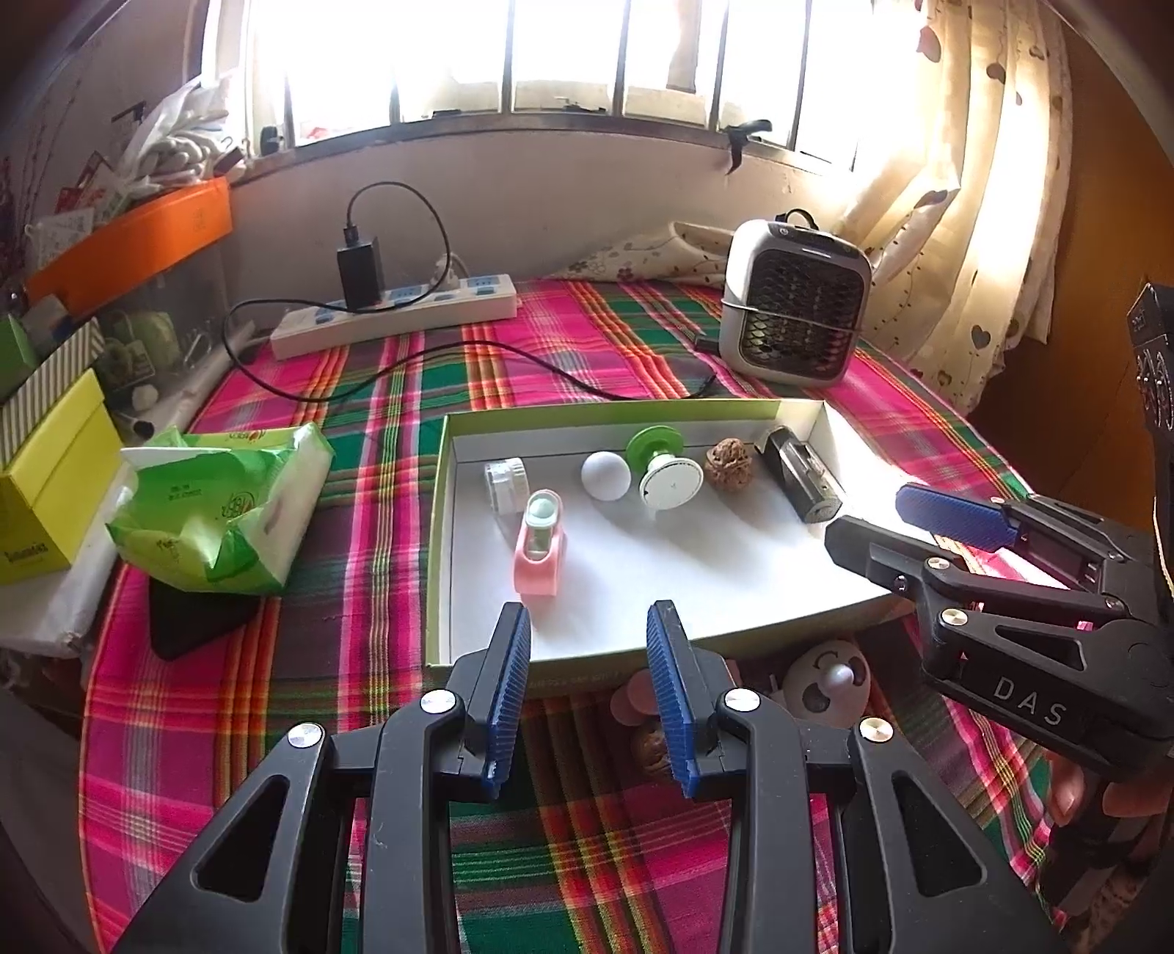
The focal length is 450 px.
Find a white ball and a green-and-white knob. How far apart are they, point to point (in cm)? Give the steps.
White ball: at (604, 476), depth ≈ 22.8 cm
Green-and-white knob: at (660, 470), depth ≈ 21.5 cm
Gap across the image ≈ 2.6 cm
Depth gap = 22.8 − 21.5 = 1.3 cm
Straight-line distance = √(gap across the image² + depth gap²) = √(2.6² + 1.3²) = 2.9 cm
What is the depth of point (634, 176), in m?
0.47
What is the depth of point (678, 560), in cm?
21.4
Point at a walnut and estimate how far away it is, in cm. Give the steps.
Pixel: (726, 457)
Edge pixels: (726, 492), (731, 437)
Apparent span = √((731 − 726)² + (492 − 437)²) = 55 px
Physical span ≈ 3.0 cm
Depth = focal length × physical span ÷ apparent span = 450 × 3.0 ÷ 55 = 24.5 cm
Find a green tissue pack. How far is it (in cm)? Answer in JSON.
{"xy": [213, 505], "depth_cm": 16.6}
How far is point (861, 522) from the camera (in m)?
0.13
